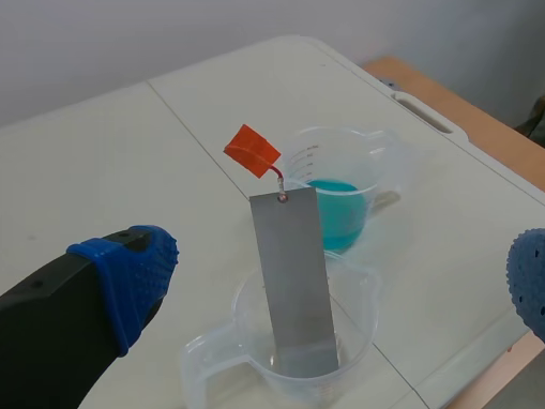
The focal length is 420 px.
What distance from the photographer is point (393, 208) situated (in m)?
0.43

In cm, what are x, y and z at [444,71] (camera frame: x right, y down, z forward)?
(48.8, -37.8, 118.2)

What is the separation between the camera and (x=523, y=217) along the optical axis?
413mm

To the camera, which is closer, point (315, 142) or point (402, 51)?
point (315, 142)

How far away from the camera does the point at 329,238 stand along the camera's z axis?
0.39 metres

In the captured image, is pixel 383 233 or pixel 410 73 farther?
pixel 410 73

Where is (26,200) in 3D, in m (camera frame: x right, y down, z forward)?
(-0.251, -0.003, 0.447)

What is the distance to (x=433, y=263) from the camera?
0.38 metres

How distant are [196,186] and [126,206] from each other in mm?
72

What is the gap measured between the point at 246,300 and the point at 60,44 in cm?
54.1

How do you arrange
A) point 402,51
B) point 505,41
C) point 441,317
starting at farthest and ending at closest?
point 505,41, point 402,51, point 441,317

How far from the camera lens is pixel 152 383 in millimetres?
314

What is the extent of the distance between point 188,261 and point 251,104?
247mm

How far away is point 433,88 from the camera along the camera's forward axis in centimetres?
107.2

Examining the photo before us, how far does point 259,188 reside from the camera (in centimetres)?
44.7

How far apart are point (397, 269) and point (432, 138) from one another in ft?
0.66

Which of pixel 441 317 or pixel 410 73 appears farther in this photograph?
pixel 410 73

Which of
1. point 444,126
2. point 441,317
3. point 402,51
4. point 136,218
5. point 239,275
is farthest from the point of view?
point 402,51

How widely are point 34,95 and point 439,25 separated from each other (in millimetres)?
916

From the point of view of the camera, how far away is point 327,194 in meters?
0.35

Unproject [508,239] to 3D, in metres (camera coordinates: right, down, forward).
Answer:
(0.231, 0.034, 0.394)

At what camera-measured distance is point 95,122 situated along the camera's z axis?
532 mm

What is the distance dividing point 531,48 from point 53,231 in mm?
1489
